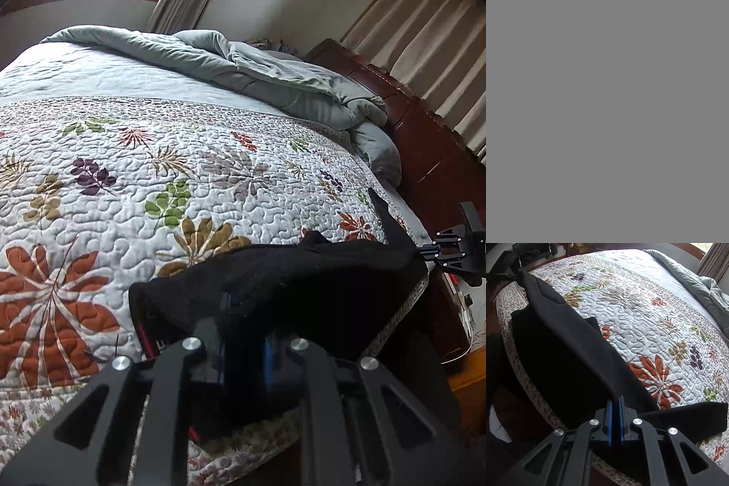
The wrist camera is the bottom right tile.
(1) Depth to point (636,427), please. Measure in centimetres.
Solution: about 6.6 cm
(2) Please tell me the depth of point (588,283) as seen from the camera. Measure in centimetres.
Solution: about 40.9 cm
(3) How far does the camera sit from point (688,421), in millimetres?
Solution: about 132 mm
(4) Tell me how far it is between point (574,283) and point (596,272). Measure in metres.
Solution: about 0.163 m
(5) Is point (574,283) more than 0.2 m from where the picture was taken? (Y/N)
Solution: Y
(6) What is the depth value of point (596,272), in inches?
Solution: about 18.3 in
